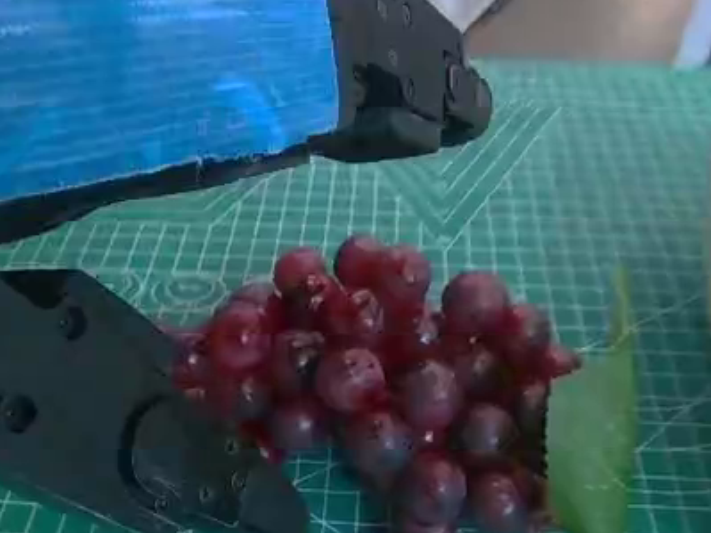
1. What's the z-distance of pixel (460, 291) from the camera? Tell me briefly.
Roughly 22.7 cm from the viewpoint.
2. Estimate, in the real 3D scene, the distance from the leaf at (594, 439) to pixel (515, 239). Tell me briefly.
roughly 13.0 cm
3. Find the depth of pixel (248, 287). Tell me briefly.
Roughly 23.2 cm from the viewpoint.
4. Given pixel (515, 239) and pixel (546, 530), return the one farther from the camera. Tell me briefly.
The more distant is pixel (515, 239).
5. Under 30 cm from the camera, the leaf at (594, 439)? Yes or no?
yes
6. How far from the camera would you say pixel (474, 482) is? Tell me briefly.
I'd say 20.3 cm.
7. How far does pixel (262, 405) sit from pixel (460, 291)? Tell me briefly.
It comes to 7.3 cm.
8. Find the depth of pixel (262, 405). Tell me briefly.
21.3 cm, roughly.
